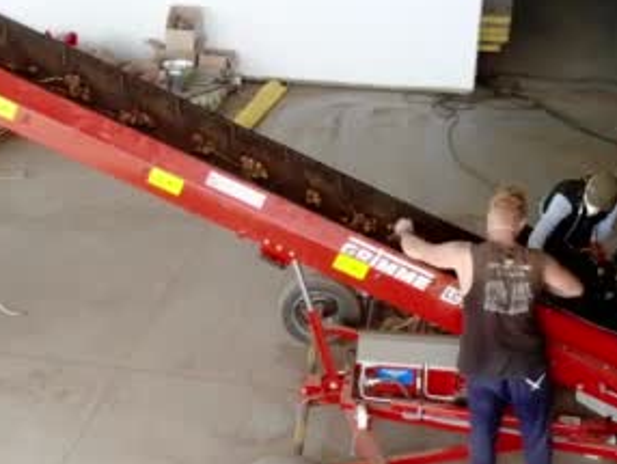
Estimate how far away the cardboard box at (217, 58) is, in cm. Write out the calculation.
Opposite edges: (198, 58), (238, 63)
Real size ≈ 33.5 cm
Size in the image = √((238 - 198)² + (63 - 58)²) = 40 px
Focal length ≈ 1020 px
Depth = focal length × real size / size in the image = 1020 × 33.5 / 40 = 854.2 cm
